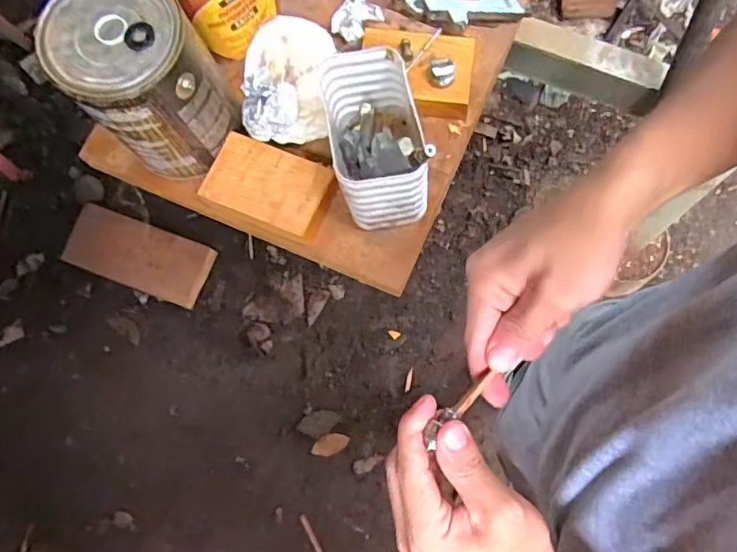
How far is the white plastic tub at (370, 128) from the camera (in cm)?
68.9
